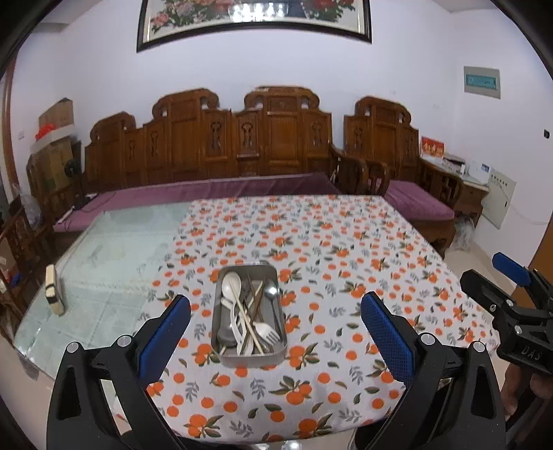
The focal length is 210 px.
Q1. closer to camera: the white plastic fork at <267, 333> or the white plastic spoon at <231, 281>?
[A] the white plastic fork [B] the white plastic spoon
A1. A

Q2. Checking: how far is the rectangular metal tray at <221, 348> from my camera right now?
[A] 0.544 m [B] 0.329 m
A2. B

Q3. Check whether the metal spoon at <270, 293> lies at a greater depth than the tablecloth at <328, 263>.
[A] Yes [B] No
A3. B

